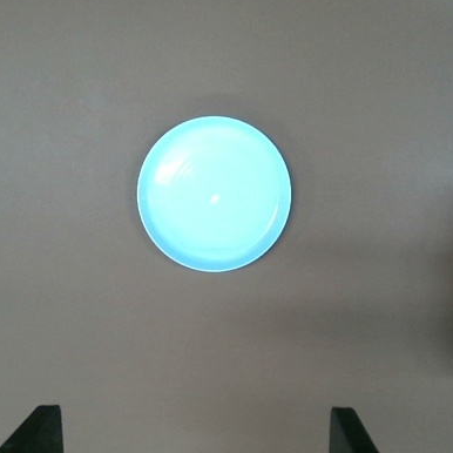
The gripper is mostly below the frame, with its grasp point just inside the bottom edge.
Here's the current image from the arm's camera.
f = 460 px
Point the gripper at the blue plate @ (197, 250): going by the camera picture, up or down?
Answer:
up
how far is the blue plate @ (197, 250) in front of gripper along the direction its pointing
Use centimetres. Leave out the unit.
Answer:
41.1
